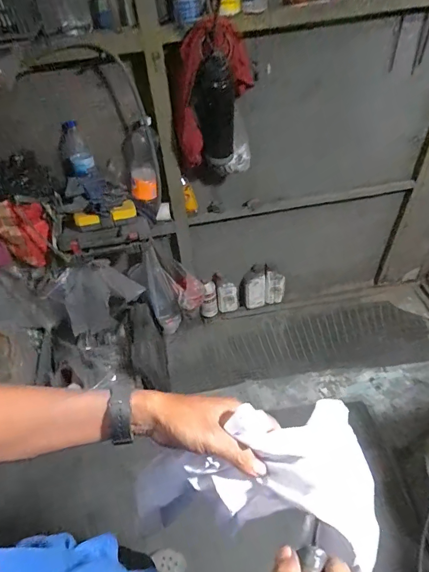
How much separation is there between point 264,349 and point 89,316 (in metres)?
0.78

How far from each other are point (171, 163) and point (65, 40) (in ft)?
1.39

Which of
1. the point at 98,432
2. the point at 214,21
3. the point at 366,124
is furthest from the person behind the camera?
the point at 366,124

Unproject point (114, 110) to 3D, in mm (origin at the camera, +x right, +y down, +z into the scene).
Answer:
(-323, -561, 1182)

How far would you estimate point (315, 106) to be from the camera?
4.025ft

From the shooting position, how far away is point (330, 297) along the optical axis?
5.691ft

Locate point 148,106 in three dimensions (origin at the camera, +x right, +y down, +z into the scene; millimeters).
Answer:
(-205, -554, 1145)

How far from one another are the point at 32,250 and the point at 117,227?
278mm

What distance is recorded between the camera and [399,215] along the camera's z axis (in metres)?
1.51

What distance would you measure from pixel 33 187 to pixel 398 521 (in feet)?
5.05

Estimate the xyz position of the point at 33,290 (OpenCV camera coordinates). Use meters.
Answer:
(-0.642, 0.017, 1.271)

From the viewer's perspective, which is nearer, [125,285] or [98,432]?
[98,432]

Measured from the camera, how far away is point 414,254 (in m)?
1.63

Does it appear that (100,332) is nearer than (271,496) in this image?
No

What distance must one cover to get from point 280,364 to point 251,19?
1.24 m

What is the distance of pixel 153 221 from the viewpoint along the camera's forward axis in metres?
1.30

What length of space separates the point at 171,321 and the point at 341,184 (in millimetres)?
853

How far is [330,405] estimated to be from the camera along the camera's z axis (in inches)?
15.89

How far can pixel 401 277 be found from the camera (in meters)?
1.70

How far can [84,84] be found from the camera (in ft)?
3.52

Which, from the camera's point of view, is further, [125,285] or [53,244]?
[125,285]

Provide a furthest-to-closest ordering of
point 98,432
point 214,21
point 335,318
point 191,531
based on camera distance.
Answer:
point 335,318 > point 191,531 > point 214,21 > point 98,432

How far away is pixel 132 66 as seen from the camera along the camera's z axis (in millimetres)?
1059
